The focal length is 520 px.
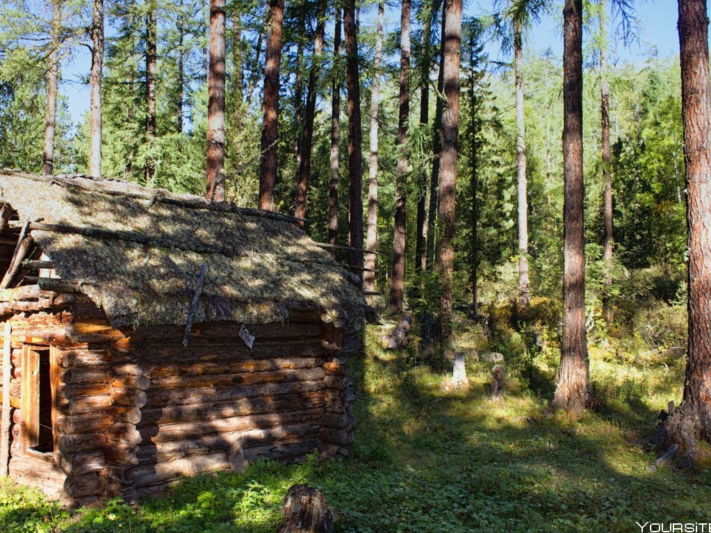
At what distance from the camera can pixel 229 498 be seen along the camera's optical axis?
25.1 feet

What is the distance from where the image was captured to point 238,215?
36.2 ft

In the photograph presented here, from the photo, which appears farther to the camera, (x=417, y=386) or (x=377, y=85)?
(x=377, y=85)

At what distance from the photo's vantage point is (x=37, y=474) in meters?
8.25

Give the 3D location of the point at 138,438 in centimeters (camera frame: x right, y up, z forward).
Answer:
(-324, -257, 762)

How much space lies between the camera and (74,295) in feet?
23.7

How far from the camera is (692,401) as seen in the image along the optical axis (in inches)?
415

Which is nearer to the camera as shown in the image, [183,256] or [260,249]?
[183,256]

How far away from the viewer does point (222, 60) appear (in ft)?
43.9

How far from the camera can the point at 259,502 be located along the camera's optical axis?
7628 millimetres

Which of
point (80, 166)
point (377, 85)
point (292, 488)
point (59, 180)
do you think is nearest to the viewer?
point (292, 488)

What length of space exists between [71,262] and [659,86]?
48.3m

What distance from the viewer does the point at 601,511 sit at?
25.8ft

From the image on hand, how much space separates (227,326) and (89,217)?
9.44ft

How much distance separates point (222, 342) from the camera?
29.7ft

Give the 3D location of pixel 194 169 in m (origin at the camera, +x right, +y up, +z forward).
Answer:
(-8.06, 4.86, 25.73)

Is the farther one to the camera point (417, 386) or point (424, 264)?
point (424, 264)

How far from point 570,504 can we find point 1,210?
1028 cm

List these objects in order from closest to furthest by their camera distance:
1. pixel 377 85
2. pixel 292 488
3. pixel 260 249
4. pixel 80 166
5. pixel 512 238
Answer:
pixel 292 488, pixel 260 249, pixel 377 85, pixel 80 166, pixel 512 238

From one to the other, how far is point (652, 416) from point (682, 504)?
4684mm

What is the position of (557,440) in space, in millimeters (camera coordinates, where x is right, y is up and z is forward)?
(4371, -3768, 11498)

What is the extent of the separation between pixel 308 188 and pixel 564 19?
1589 cm

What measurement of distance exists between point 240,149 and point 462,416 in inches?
785
